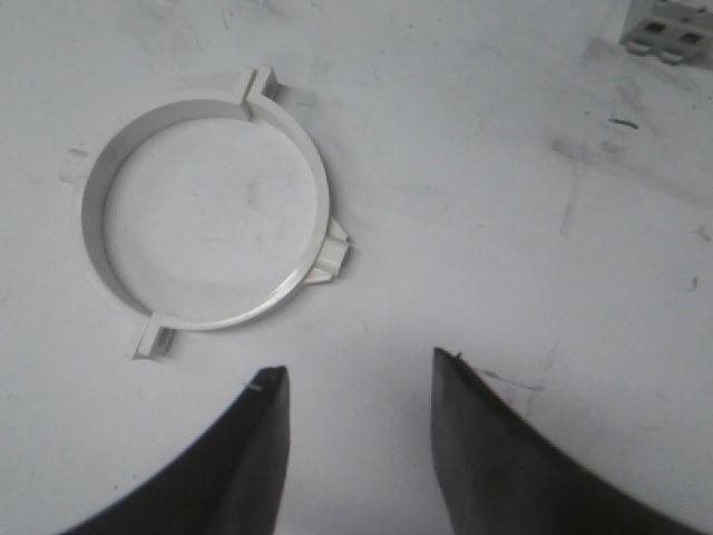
### the point at x=145, y=254 or the point at x=277, y=395 nearer to camera
(A) the point at x=145, y=254
(B) the point at x=277, y=395
B

### what is distance between the point at x=157, y=336 and the point at x=145, y=254
(A) 2.3cm
(B) 4.6cm
B

### How much distance separates the camera from the point at x=373, y=455?
(A) 26.2cm
(B) 44.0cm
(C) 73.8cm
A

### Looking at this photo, what's the depth of the point at x=157, y=336?
(A) 43.9cm
(B) 25.4cm
(C) 76.0cm
B

### How far would I have to move to get from the point at x=277, y=395 to the point at x=304, y=251 in a straight line?
(A) 17.9cm
(B) 74.0cm
(C) 150.7cm
(D) 36.4cm
A

